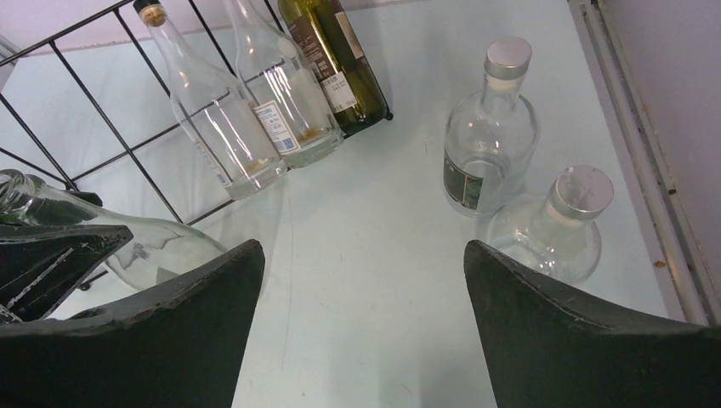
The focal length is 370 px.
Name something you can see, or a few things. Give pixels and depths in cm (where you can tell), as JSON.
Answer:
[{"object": "dark label", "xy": [462, 184], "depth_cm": 39.9}, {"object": "cork stopper", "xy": [152, 14]}]

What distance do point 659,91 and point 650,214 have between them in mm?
188

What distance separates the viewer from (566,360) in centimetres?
7.3

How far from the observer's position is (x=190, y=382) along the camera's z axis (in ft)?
0.296

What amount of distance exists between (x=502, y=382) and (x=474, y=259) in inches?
1.71

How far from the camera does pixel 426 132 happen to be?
0.536 metres

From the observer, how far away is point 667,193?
48.6cm

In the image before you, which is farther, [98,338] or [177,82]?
[177,82]

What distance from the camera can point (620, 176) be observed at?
0.459 m

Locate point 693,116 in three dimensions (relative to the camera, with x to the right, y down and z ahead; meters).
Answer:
(0.414, -0.111, 0.455)

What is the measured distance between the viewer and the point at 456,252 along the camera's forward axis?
0.454 m

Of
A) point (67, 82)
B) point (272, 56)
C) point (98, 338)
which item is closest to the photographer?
point (98, 338)

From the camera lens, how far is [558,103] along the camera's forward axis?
0.519m

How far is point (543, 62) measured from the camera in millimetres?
553

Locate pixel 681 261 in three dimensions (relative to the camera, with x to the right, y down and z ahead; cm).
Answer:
(38.8, 7.0, 44.1)

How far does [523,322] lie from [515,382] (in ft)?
0.063

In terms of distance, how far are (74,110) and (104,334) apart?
0.825 meters

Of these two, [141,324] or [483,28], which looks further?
[483,28]
